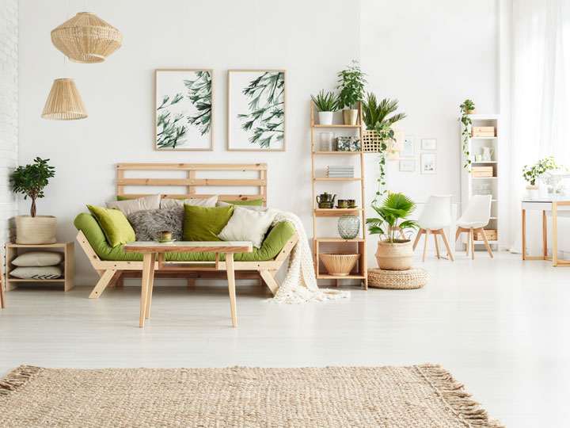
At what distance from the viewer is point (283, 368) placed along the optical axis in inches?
105

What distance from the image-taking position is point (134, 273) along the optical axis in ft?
17.9

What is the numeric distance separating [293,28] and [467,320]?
3.29 m

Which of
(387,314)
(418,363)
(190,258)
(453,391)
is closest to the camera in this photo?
(453,391)

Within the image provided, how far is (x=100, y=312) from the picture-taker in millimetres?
4125

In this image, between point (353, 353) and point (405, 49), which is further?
point (405, 49)

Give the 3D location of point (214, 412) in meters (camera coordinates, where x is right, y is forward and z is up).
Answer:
(-0.26, 2.11, -0.75)

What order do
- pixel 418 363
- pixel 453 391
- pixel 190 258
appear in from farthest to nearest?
pixel 190 258 > pixel 418 363 > pixel 453 391

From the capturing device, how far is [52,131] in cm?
546

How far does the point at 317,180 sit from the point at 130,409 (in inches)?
143

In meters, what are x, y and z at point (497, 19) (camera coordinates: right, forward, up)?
(3.39, 8.88, 3.10)

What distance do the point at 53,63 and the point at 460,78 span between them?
6.13m

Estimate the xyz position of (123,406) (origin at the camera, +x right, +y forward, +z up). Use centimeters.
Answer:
(-63, 217, -75)

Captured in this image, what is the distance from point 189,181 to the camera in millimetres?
5484

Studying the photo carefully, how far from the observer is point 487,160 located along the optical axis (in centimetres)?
873

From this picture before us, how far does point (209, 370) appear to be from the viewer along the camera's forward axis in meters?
2.62

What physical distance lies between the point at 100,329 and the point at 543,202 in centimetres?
588

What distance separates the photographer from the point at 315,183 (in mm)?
5586

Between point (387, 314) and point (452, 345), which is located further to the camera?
point (387, 314)

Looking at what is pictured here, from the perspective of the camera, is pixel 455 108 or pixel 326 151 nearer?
pixel 326 151

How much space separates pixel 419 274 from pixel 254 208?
5.54 ft

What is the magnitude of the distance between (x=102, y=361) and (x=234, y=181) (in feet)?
9.55

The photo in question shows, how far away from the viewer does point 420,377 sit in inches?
99.5
